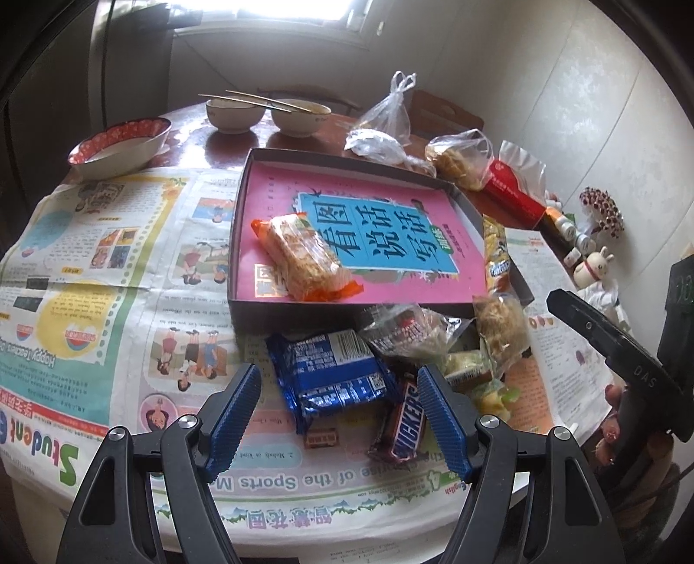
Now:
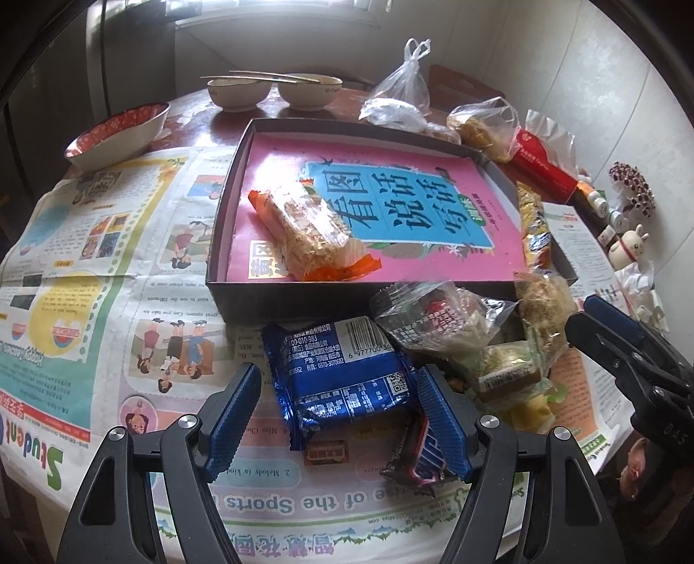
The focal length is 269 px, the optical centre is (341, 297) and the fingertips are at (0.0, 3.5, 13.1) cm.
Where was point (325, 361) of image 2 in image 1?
[321, 364]
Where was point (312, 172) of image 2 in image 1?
[304, 202]
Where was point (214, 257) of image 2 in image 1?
[230, 279]
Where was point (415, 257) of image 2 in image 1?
[391, 282]
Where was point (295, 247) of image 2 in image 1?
[296, 273]
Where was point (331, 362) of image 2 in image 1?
[326, 364]
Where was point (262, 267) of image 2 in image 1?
[265, 287]
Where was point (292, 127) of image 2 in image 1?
[286, 158]
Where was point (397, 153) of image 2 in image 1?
[378, 186]
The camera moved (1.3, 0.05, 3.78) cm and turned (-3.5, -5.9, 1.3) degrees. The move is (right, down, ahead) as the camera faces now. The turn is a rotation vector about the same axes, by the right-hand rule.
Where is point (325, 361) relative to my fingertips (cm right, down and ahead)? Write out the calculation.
Match in image 1: (321, 364)
Lens distortion: small
Without the rotation = (321, 364) rotated by (3.5, 5.9, -1.3) degrees = (350, 347)
Shift in x = 350 - 325 = 25 px
Pixels from centre = 350 - 341 = 9 px
Depth = (focal length * move right - pixels from centre * move ahead) / shift = (269 * 1.3 - 9 * 3.78) / 25 = (349.7 - 34.02) / 25 = 315.68 / 25 = 12.6 cm
Right of the camera = (x - centre x) * depth / focal length = (325 - 341) * 12.6 / 269 = -0.7 cm
Down from the camera = (y - centre y) * depth / focal length = (361 - 297) * 12.6 / 269 = 3.0 cm
Offset = (right, down, depth) - fingertips = (-0.7, 3.0, 12.6) - (0.0, 3.5, 13.1) = (-0.7, -0.5, -0.5) cm
Would the fingertips close on that exact spot? yes
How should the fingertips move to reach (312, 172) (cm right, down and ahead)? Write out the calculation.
Match in image 1: (304, 202)
Lens distortion: small
Without the rotation = (304, 202) rotated by (3.5, 5.9, -1.3) degrees = (329, 185)
Shift in x = 329 - 312 = 17 px
Pixels from centre = 329 - 341 = -12 px
Depth = (focal length * move right - pixels from centre * move ahead) / shift = (269 * 1.3 - (-12) * 3.78) / 17 = (349.7 - (-45.36)) / 17 = 395.06 / 17 = 23.2 cm
Right of the camera ≈ -2.7 cm
Down from the camera ≈ -11.8 cm
Offset = (right, down, depth) - fingertips = (-2.7, -11.8, 23.2) - (0.0, 3.5, 13.1) = (-2.7, -15.3, 10.1) cm
Would the fingertips close on that exact spot? no
